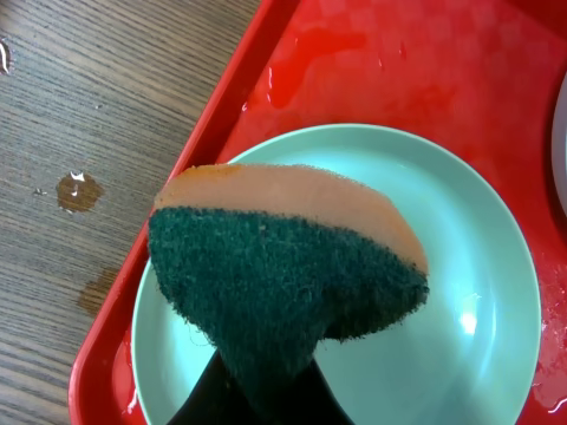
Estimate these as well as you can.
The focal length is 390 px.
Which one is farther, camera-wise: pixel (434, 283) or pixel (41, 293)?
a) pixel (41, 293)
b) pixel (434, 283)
b) pixel (434, 283)
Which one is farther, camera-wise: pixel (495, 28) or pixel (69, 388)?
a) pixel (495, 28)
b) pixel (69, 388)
a) pixel (495, 28)
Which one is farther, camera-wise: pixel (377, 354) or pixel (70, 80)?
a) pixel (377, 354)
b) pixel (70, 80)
a) pixel (377, 354)
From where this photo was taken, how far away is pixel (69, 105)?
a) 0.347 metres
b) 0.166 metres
b) 0.166 metres
